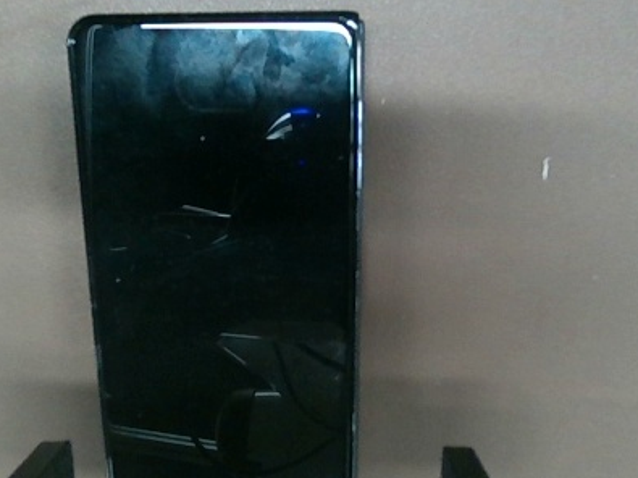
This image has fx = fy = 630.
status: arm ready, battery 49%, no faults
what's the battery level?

49%

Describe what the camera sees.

A dark, glossy phone with smudges and reflections on its surface lies on a plain greyish-brown surface, with two dark gripper tips at the bottom edge.

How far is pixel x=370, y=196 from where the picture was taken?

16.9 cm.

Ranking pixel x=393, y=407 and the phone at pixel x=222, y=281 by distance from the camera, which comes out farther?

Pixel x=393, y=407.

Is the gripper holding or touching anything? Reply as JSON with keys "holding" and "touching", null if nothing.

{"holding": null, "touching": null}

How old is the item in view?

Can't tell from the photo.

